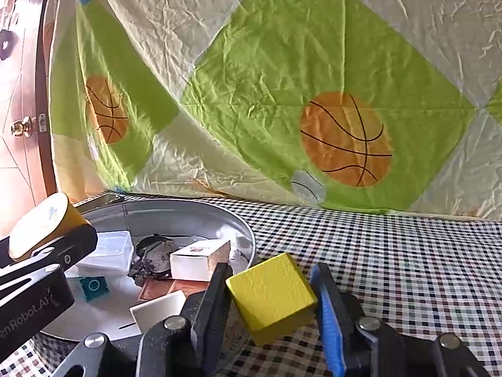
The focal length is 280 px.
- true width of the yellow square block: 2.8 cm
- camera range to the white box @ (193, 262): 24.6 cm
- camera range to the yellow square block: 9.7 cm
